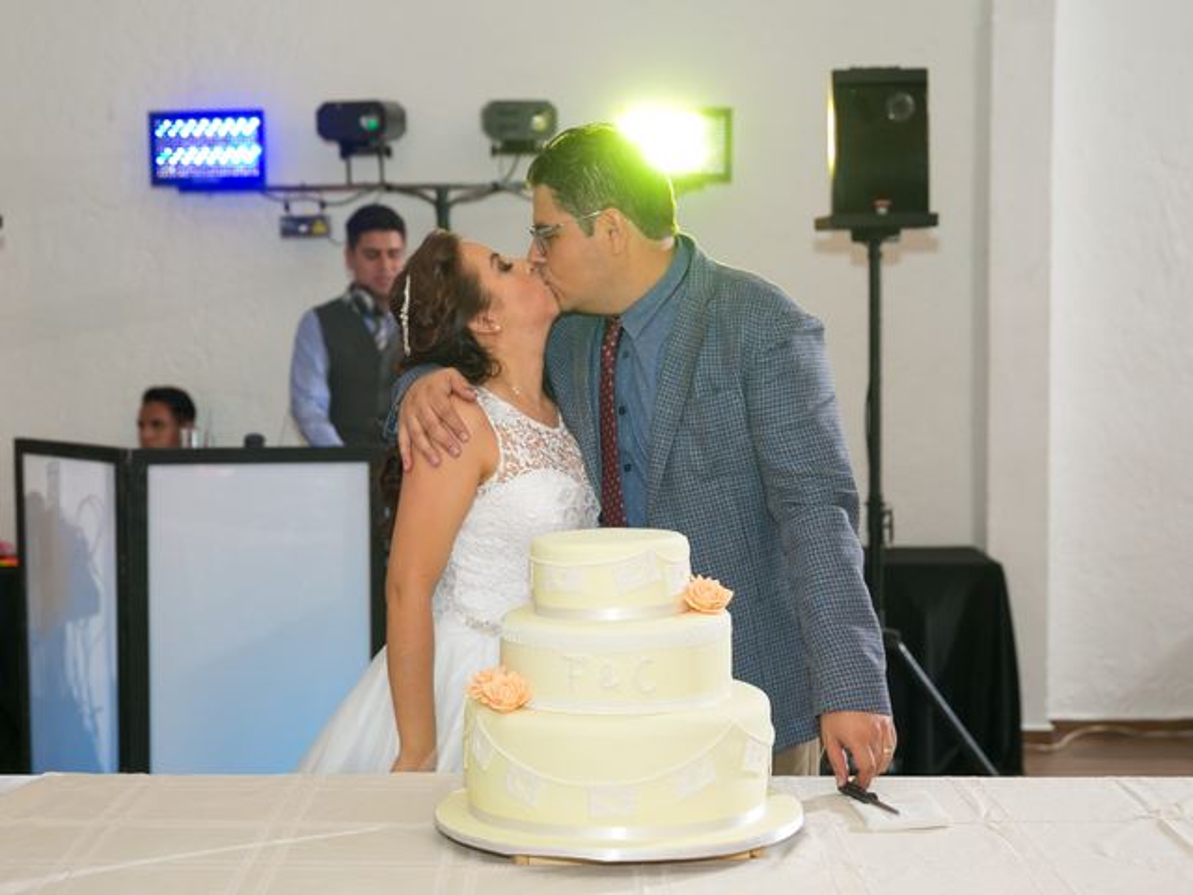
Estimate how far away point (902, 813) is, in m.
1.845
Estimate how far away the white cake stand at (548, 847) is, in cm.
168.8
